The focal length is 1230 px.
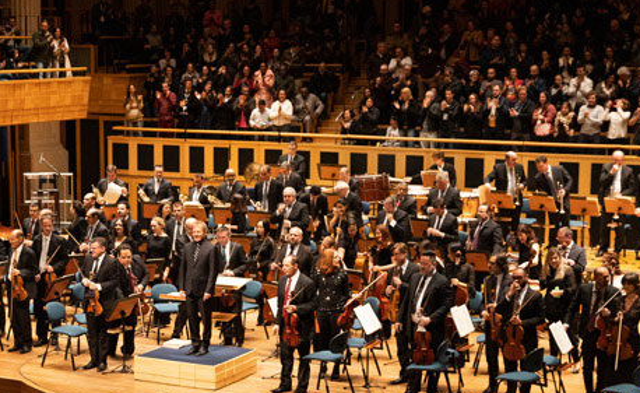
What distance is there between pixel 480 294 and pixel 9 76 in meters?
11.1

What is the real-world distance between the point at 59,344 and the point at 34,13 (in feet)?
37.8

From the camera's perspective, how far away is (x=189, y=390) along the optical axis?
14.2m

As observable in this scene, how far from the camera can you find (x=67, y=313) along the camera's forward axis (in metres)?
17.7

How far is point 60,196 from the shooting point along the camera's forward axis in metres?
26.3

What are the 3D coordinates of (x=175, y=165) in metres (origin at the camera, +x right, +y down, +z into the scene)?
(-2.86, -0.61, 24.30)

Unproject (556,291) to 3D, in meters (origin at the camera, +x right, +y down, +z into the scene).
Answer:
(2.66, 1.07, 13.99)

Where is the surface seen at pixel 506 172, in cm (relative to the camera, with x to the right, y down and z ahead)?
(299, -38, 2004)

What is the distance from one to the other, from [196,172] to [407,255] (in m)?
10.1

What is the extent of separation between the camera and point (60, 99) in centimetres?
2357

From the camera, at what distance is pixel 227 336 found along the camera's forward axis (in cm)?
1591

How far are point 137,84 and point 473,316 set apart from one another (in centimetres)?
1313

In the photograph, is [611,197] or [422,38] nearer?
[611,197]

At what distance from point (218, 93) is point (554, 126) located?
268 inches

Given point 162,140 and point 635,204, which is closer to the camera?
point 635,204

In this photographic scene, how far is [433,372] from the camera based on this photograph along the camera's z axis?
13485mm

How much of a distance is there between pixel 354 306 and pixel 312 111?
10510 mm

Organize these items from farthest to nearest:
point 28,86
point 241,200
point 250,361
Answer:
point 28,86
point 241,200
point 250,361

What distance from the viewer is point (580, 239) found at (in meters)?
19.9

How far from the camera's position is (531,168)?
21155 mm

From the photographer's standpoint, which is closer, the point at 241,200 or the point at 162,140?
the point at 241,200

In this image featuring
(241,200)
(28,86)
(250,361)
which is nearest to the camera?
(250,361)

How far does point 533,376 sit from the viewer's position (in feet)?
41.9
